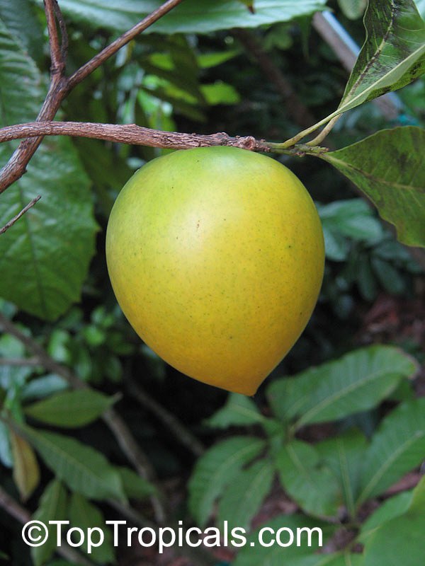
Prompt: pixel (x=10, y=432) vs the yellow fruit, which is further away
Response: pixel (x=10, y=432)

Prompt: Estimate the camera's range to the green leaf near (x=341, y=385). (Unit: cm) Roughly is fine. Digits only.
Response: 66

Prompt: Please tell me the depth of pixel (x=360, y=175) as seen from the camera. (Unit: cm) Roughly is fine. Digits only.
Response: 34

Prompt: please estimate depth for pixel (x=356, y=443)
(Unit: cm) Roughly is fine. Digits only.
Response: 63

